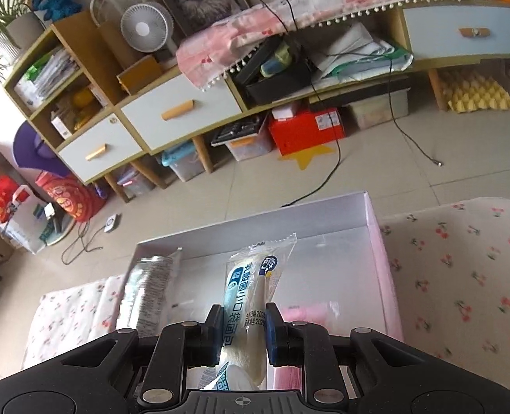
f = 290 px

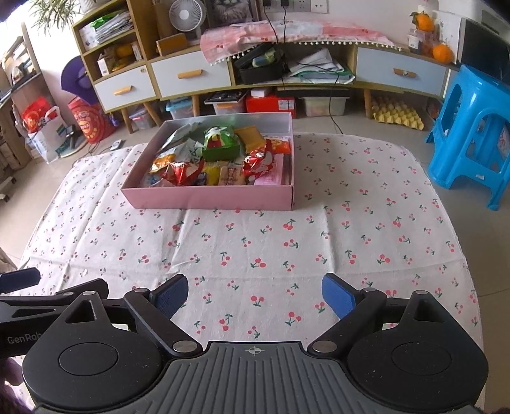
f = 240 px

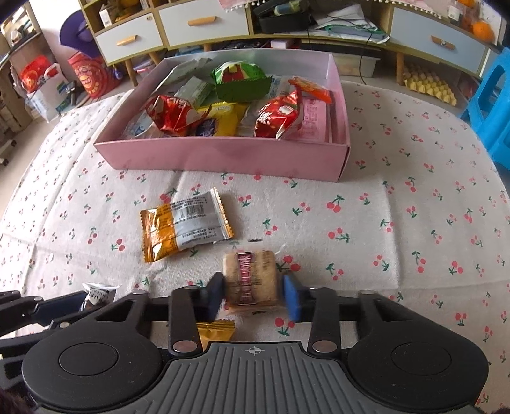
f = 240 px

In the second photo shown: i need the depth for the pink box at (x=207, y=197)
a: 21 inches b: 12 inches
b
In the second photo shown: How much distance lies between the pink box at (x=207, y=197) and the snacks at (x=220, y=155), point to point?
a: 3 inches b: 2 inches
a
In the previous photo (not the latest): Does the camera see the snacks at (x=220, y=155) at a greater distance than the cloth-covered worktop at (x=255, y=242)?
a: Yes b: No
a
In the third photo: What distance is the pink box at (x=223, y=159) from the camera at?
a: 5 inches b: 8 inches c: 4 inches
b
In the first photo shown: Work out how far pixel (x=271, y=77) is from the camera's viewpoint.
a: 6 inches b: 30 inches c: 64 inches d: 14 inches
b
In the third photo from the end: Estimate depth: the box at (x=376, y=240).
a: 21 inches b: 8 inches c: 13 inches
b
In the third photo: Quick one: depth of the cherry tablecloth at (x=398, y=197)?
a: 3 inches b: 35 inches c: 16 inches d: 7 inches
d
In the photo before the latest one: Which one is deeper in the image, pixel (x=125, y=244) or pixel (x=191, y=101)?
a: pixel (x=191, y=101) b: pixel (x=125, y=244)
a
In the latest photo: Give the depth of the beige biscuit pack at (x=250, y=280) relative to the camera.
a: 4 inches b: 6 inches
b
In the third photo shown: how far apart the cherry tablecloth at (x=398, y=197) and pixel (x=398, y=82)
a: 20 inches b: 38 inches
b
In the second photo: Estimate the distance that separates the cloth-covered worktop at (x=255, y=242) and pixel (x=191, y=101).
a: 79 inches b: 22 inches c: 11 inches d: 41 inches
d
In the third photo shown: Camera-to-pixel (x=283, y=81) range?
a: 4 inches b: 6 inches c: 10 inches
c
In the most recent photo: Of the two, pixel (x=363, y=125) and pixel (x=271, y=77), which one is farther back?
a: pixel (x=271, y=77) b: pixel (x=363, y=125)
b
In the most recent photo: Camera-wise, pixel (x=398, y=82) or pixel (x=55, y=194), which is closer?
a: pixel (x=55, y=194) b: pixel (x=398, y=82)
a
